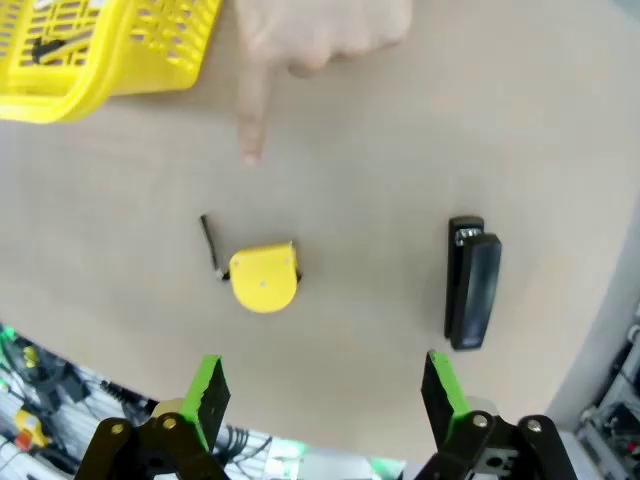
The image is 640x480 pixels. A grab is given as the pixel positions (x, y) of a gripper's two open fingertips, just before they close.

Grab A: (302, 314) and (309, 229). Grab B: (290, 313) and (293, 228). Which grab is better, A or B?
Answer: B

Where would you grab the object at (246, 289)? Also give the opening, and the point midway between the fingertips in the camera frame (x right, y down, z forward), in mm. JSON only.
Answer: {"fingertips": [[226, 280], [311, 269]], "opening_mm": 81, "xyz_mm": [-48, 25, 332]}

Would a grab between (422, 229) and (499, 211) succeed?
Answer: No

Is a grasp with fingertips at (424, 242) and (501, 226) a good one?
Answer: No

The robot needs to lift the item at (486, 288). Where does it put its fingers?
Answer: [[436, 292], [501, 284]]

